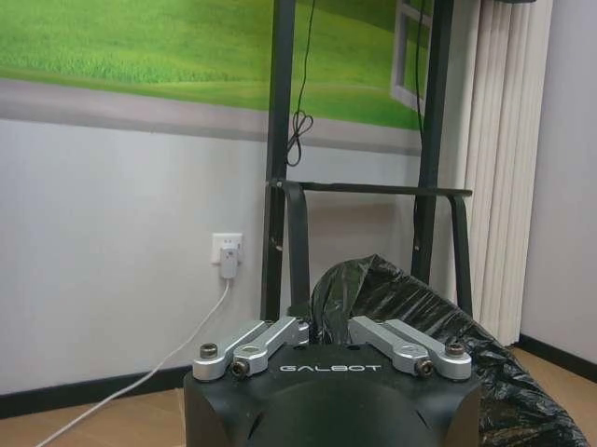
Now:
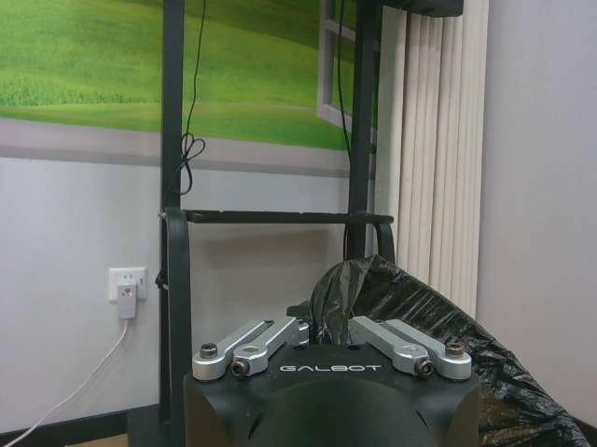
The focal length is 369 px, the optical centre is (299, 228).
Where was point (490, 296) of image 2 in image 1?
[538, 268]
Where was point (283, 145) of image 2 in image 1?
[360, 124]
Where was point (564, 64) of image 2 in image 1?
out of view
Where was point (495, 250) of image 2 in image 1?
[546, 225]
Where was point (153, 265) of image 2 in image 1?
[249, 232]
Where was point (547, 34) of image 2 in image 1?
out of view
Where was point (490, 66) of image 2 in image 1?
[550, 51]
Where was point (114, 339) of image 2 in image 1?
[214, 297]
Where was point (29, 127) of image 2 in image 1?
[150, 102]
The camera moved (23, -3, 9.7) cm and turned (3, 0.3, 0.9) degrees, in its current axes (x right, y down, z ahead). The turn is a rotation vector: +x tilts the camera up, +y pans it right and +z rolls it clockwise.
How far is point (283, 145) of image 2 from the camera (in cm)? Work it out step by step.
Same point in image 1: (360, 124)
Lens distortion: small
Corrected for the turn = (360, 124) rotated by (-3, -0.3, -0.9) degrees = (356, 144)
Shift in x = 356 - 283 = 73 px
Pixels from centre = 356 - 299 = 57 px
Depth = (focal length · move right - pixels from centre · move ahead) / shift = (369 · 23 - 57 · 9.7) / 73 = (8487 - 552.9) / 73 = 7934.1 / 73 = 108.7 cm
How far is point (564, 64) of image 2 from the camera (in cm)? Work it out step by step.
Same point in image 1: out of view, so can't triangulate
Depth by eye ≈ 102.1 cm
